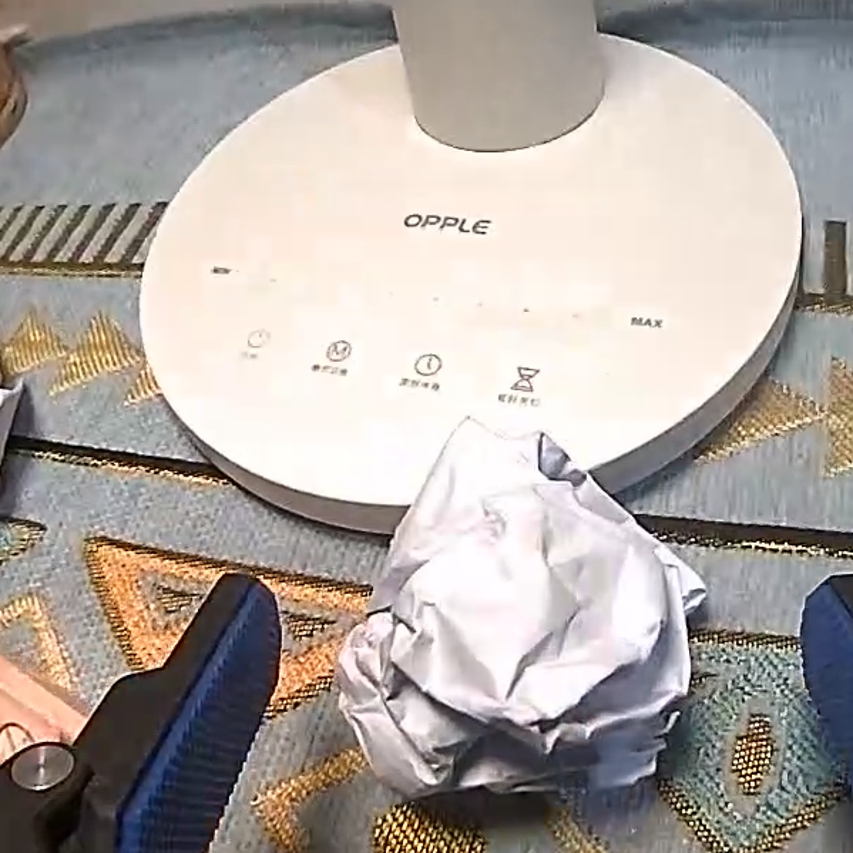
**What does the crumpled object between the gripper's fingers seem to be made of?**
White paper

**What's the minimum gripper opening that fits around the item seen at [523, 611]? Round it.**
5 cm

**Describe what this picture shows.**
A gripper with blue-padded fingers is positioned around a crumpled ball of white paper, in front of a round white OPPLE device base on a patterned blue-grey and gold cloth.

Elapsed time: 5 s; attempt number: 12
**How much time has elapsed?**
5 seconds

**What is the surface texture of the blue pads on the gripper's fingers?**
The blue pads are covered in fine parallel ridges.

